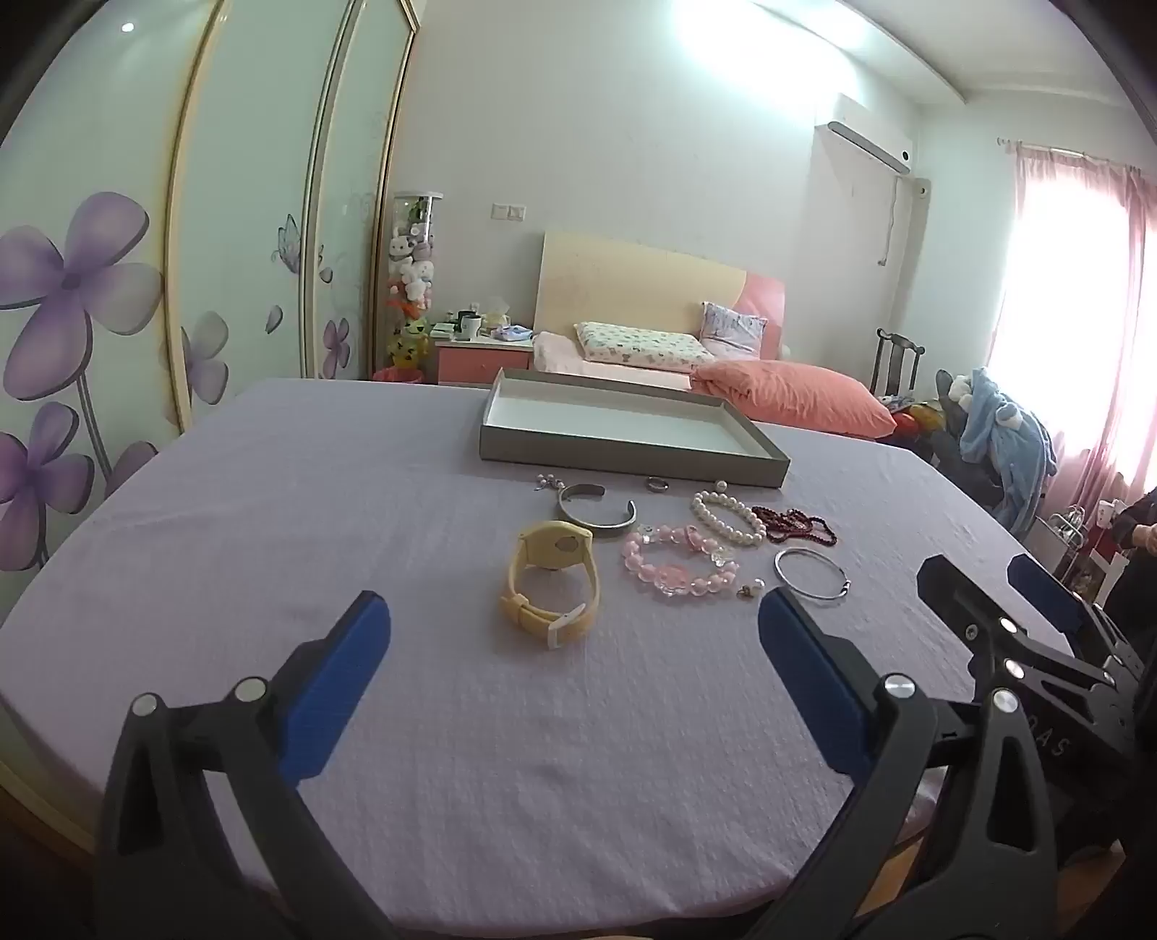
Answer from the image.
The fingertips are 10.9 centimeters off the table.
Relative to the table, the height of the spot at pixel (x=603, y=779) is 0.0 centimeters.
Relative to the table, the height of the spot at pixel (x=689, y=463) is 2.0 centimeters.
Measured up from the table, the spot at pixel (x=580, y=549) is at 2.5 centimeters.
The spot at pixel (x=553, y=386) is 1.8 centimeters above the table.
